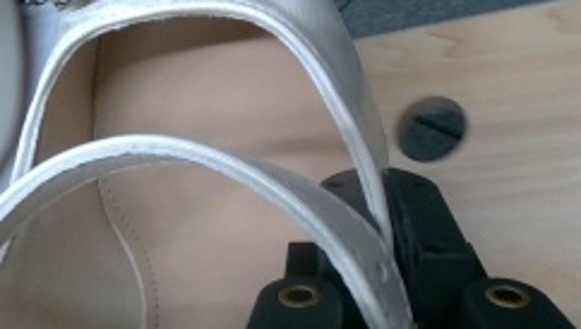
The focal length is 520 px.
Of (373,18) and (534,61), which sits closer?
(534,61)

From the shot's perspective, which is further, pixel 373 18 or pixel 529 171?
pixel 373 18

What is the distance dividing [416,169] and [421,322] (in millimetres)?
275

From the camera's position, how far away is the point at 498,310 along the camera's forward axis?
0.217 feet

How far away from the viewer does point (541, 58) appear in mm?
335

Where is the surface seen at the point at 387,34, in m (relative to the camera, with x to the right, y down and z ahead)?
(0.074, -0.098, 0.396)

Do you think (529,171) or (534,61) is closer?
(529,171)

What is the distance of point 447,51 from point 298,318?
1.103ft

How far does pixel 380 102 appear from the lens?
375 mm

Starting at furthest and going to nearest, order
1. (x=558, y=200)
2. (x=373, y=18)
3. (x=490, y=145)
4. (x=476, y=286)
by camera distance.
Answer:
(x=373, y=18) > (x=490, y=145) > (x=558, y=200) > (x=476, y=286)

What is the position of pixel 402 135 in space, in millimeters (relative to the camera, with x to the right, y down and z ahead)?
(77, -19, 357)

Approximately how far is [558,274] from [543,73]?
0.131m

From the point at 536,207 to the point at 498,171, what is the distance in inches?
1.27

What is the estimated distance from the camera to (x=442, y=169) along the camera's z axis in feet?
1.098

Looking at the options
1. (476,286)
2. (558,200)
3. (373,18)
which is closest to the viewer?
(476,286)

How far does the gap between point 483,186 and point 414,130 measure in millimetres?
63

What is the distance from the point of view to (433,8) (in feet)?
3.744

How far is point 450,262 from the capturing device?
75mm

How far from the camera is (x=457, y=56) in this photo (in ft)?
1.193

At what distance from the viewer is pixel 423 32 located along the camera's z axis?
383 millimetres

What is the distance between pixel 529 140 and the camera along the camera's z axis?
12.47 inches

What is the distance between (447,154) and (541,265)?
91 millimetres

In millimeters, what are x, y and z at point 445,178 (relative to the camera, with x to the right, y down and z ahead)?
(100, 9, 331)
